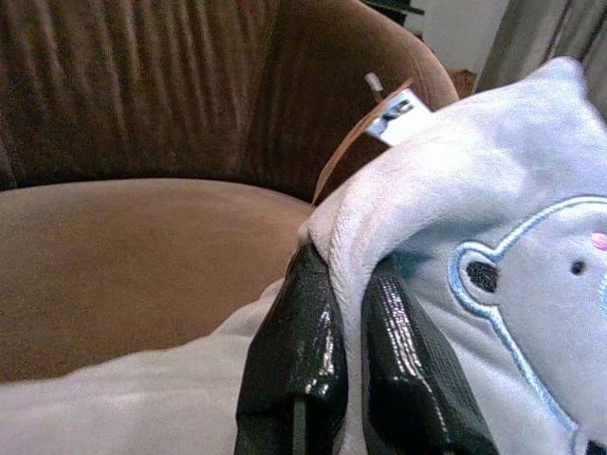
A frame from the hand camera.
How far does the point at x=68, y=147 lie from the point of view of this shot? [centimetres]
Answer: 55.1cm
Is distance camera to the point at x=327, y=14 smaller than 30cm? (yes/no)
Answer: No
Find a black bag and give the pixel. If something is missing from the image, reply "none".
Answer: none
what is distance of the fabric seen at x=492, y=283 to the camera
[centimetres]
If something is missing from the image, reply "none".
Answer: 10.7cm
